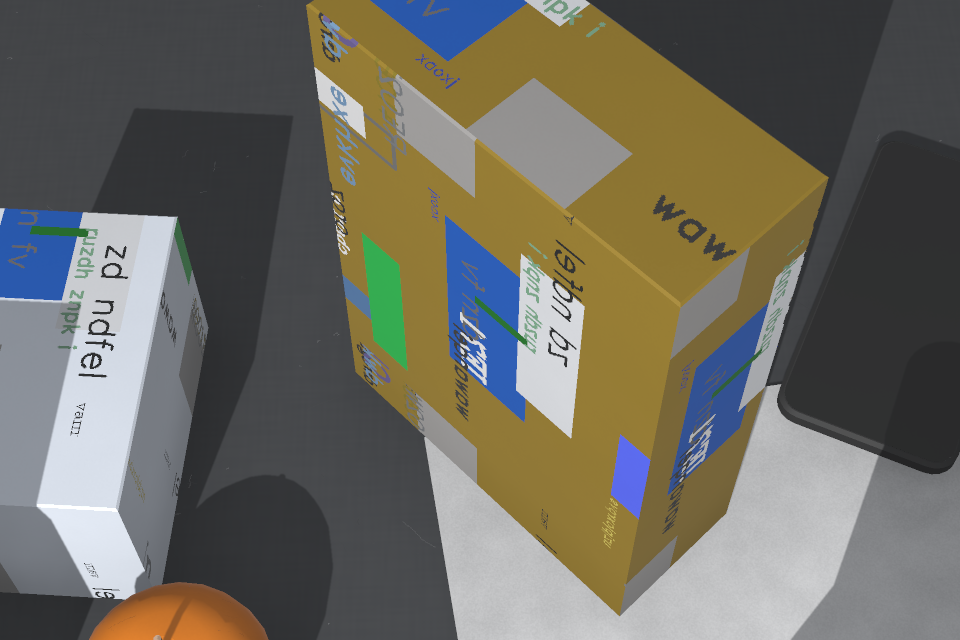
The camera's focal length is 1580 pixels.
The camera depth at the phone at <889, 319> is 64.1cm.
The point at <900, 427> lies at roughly 61.5cm from the camera.
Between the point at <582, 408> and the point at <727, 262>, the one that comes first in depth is the point at <727, 262>.
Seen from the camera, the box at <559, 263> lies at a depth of 43.9cm.
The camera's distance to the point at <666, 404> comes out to 44.9cm.
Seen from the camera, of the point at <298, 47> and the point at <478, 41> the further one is the point at <298, 47>.
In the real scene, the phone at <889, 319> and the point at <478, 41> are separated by 26.6cm, point to point.
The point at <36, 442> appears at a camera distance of 53.4cm.
